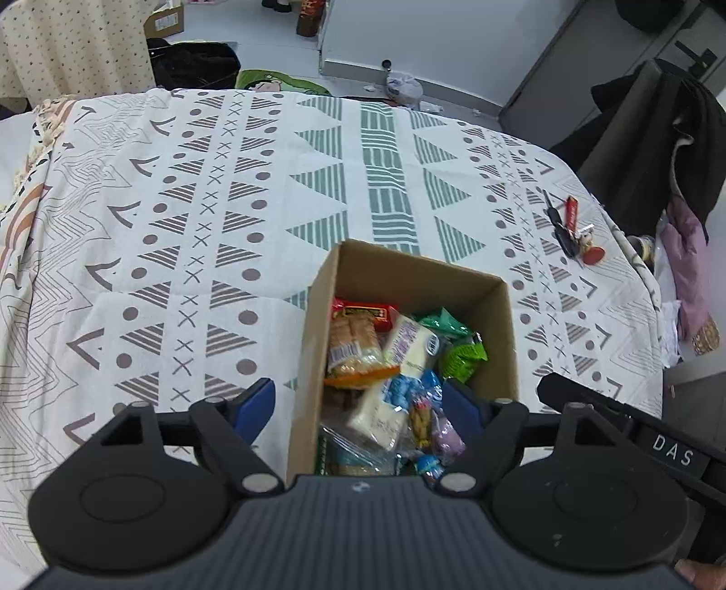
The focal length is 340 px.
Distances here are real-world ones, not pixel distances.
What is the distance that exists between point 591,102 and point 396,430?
1.364m

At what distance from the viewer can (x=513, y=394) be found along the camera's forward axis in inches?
9.33

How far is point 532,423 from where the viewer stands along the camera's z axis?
0.281ft

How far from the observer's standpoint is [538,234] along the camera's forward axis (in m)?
0.463

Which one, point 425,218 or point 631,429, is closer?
point 631,429

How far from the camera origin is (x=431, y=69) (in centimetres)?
124.4

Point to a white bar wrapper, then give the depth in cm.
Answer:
(410, 342), 27.1 cm

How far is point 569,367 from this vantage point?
383 millimetres

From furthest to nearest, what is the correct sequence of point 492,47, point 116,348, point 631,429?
1. point 492,47
2. point 116,348
3. point 631,429

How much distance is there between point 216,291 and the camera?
306 millimetres

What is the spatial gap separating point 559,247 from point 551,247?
0.068 feet

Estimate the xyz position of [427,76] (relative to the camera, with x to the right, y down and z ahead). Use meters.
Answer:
(0.315, -1.046, 1.283)

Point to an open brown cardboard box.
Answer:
(317, 317)

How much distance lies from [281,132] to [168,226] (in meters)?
0.205

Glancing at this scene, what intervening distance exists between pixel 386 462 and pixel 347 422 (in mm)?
43

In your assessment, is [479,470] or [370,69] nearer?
[479,470]

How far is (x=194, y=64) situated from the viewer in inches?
28.62

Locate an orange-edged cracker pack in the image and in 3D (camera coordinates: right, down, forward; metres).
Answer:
(354,351), at (-0.003, 0.034, 0.230)

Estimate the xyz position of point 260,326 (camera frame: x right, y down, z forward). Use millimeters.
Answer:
(-92, 22, 303)

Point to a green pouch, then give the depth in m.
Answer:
(462, 358), 0.283 m

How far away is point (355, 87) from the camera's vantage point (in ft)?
4.065
